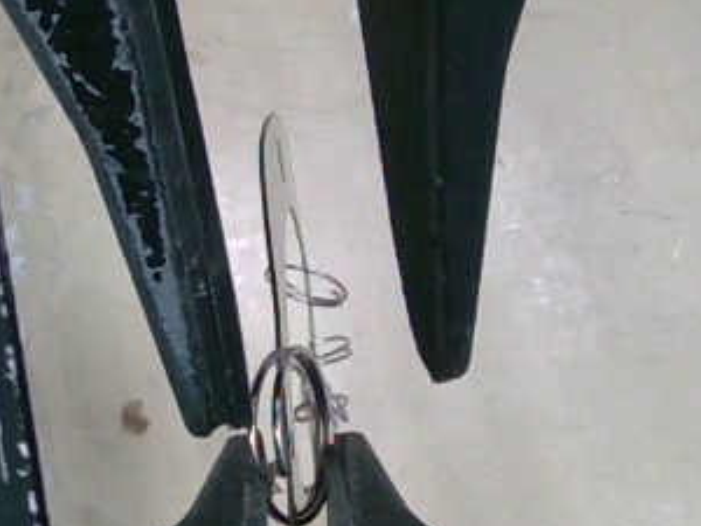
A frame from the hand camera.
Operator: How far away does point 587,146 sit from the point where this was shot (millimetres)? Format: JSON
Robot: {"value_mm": 458}
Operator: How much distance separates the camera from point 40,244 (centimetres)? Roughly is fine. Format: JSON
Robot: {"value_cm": 42}
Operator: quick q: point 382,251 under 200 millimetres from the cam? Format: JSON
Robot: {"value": false}
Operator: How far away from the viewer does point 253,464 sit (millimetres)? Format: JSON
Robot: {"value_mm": 116}
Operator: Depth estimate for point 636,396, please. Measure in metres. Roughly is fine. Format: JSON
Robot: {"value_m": 0.42}
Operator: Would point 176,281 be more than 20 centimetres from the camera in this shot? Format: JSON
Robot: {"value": false}
